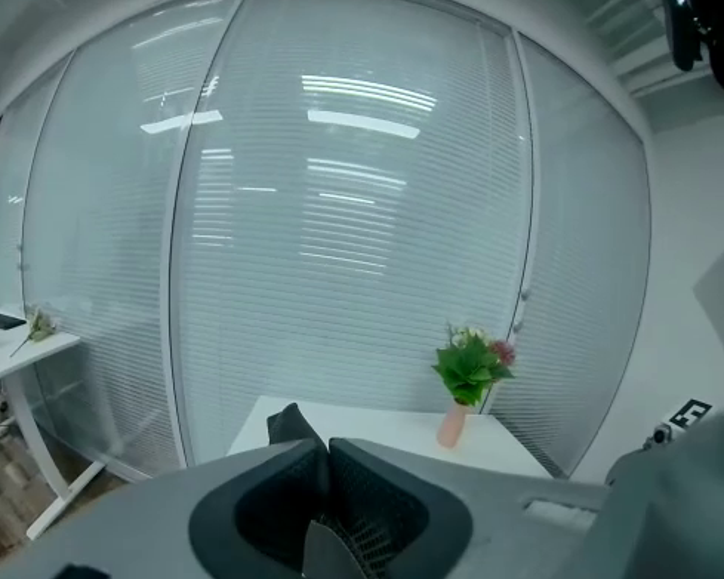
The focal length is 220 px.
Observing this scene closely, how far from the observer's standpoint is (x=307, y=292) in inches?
24.22

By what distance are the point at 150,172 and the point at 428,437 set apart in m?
1.188

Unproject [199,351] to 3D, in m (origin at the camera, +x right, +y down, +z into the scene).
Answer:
(-0.516, 0.188, 0.577)

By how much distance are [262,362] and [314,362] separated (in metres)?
0.162

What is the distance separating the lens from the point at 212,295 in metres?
0.574

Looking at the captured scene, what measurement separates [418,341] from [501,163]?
0.650 metres

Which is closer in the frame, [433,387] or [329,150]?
[329,150]

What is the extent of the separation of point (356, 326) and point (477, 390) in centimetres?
35.6

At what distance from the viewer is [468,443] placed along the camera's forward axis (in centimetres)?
53.3

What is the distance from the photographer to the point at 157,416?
548mm

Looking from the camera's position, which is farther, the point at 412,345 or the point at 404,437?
the point at 412,345

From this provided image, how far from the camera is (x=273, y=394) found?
0.617 metres

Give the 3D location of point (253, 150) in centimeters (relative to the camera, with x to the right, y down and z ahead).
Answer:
(-29.6, -41.7, 56.3)

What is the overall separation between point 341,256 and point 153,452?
1.152 metres

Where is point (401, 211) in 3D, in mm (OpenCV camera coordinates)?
(115, -223, 636)

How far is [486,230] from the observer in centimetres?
67.6

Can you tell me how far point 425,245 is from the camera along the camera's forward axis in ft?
2.139

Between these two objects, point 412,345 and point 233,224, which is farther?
point 412,345

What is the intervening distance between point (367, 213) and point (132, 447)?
1393mm

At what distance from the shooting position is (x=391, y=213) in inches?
24.88

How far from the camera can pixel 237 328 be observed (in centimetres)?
59.2
